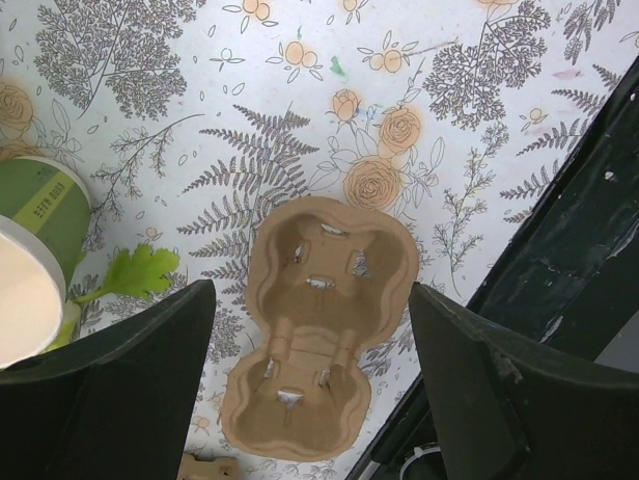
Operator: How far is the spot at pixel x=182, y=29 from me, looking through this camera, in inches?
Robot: approximately 9.5 inches
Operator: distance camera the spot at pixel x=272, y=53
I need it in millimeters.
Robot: approximately 249 millimeters
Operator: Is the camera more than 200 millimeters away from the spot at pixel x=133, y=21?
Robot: yes
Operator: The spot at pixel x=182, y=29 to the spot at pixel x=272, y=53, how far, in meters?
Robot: approximately 0.055 meters
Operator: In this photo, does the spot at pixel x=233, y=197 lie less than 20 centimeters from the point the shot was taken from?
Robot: no
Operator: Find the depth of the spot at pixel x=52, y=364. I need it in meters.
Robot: approximately 0.074 meters
